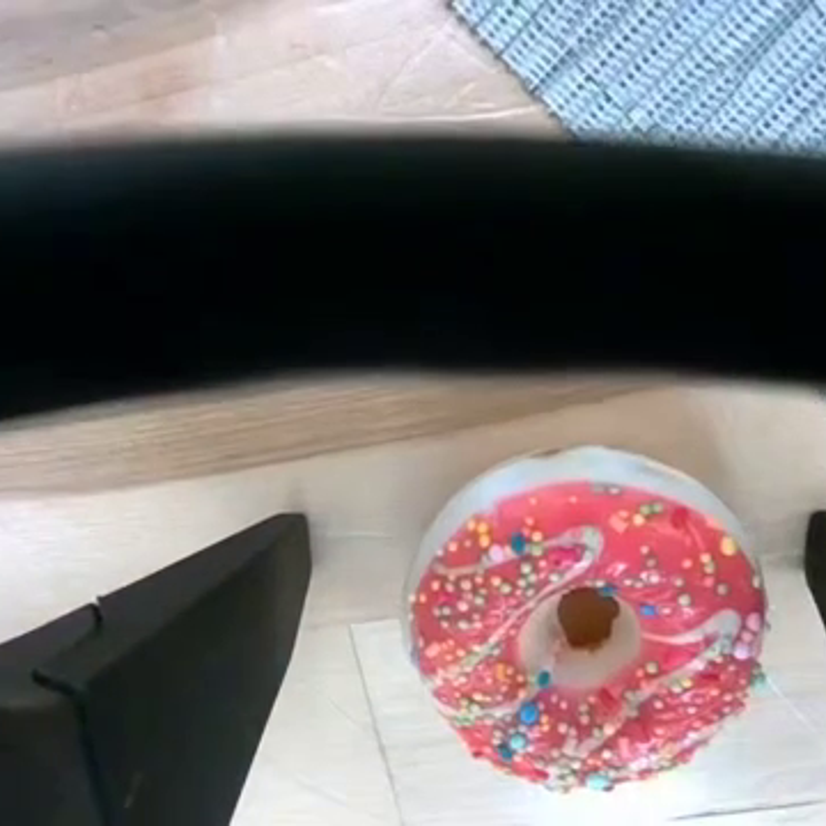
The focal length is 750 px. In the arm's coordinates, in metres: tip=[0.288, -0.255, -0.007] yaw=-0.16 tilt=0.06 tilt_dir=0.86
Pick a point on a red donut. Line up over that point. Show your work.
Red donut: at (586, 620)
Where the gripper would land: (567, 548)
Offset right in the image ≈ 0.003 m
Offset up in the image ≈ -0.010 m
Image right, in the arm's axes = (cos(yaw), sin(yaw)) = (cos(-0.16), sin(-0.16)) = (0.987, -0.159)
Image up, in the arm's axes = (-sin(yaw), cos(yaw)) = (0.159, 0.987)
Move = offset right × image right + offset up × image up = 0.003 × (0.987, -0.159) + (-0.010) × (0.159, 0.987) = (0.001, -0.010) m
Target = tip + move = (0.288, -0.255) + (0.001, -0.010) = (0.289, -0.265) m
Distance to move = √(0.001² + (-0.010)²) = 0.010 m
Lined up to begin with (within 0.02 m)? 0.010 < 0.02, so yes
